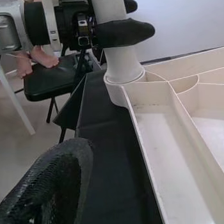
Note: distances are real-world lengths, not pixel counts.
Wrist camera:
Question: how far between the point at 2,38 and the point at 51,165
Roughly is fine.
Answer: about 28 cm

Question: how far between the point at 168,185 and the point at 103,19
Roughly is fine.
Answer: about 20 cm

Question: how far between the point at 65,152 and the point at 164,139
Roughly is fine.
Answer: about 21 cm

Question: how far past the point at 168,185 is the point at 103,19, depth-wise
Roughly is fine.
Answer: about 8 cm

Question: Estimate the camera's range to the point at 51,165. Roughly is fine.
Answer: about 8 cm

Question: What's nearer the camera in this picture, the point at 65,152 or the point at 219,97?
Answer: the point at 65,152

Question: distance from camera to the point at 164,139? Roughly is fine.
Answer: about 28 cm

